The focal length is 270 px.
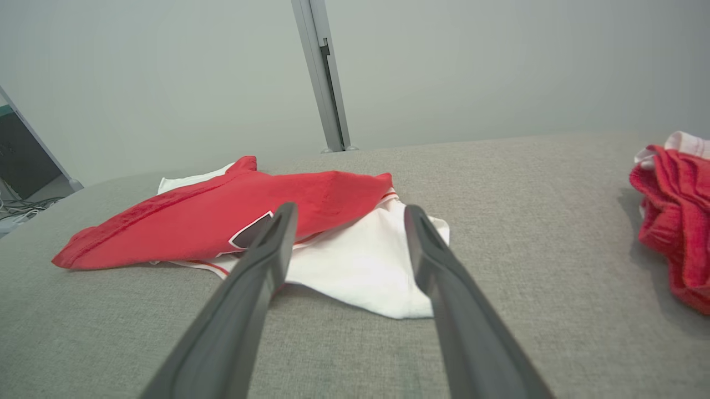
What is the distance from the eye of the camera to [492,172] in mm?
297

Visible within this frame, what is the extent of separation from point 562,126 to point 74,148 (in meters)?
1.448

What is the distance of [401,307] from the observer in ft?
0.578

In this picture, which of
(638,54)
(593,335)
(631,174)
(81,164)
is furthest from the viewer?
(81,164)

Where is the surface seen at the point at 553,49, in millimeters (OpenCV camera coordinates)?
(400, -292, 525)

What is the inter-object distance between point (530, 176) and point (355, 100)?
467 mm

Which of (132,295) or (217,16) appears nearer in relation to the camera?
(132,295)

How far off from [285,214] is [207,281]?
0.586 ft

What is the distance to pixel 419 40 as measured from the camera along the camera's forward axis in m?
0.562

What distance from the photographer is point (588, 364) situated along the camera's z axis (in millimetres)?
138

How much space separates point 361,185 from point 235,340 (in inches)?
7.08

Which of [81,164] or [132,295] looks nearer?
[132,295]

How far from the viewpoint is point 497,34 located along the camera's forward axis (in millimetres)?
529

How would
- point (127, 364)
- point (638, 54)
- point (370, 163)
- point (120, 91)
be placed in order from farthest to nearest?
point (120, 91)
point (638, 54)
point (370, 163)
point (127, 364)

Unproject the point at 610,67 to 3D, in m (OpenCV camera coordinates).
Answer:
(0.518, -0.258, 0.520)

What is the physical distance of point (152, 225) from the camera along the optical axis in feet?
0.930

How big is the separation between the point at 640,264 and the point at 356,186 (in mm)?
209

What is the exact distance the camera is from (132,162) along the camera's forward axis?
87.6cm

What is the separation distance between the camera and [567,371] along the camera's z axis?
0.450 ft

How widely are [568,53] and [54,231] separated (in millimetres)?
932

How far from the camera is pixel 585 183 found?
0.257 meters

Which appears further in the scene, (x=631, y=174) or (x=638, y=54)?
(x=638, y=54)

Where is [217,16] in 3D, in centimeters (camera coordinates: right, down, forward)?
(-29.9, -39.8, 58.9)
